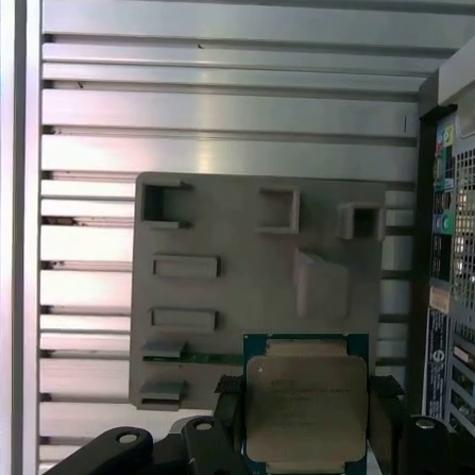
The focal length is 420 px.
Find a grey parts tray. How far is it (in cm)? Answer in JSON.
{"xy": [240, 255], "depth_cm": 36.6}
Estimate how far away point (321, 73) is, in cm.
36.9
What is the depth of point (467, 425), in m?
0.323
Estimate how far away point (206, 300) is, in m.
0.366
